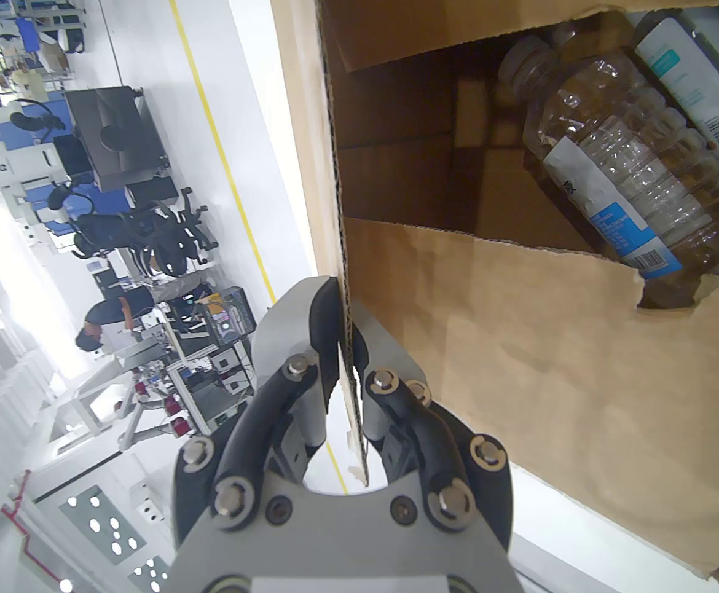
Tell me which of point [287, 487] and point [544, 488] is more distant from the lens.
1: point [544, 488]
2: point [287, 487]
1
Is point [124, 568] at less than 10000 mm from the camera?
1: No
2: Yes
2
how much farther is point [121, 157] compared to point [391, 310]
1: 3465 mm
2: 7149 mm
3: 2413 mm
4: 4977 mm
3
How far away does point [467, 436] sit from the point where this was shot?
1: 80 mm
2: 14 mm
3: 25 mm
4: 44 mm
1
the depth at point [38, 274]?
1: 2208 mm
2: 3212 mm
3: 1517 mm
4: 4674 mm
2
distance point [38, 274] and point [391, 310]
1: 1237 mm
2: 2494 mm
3: 5027 mm
3
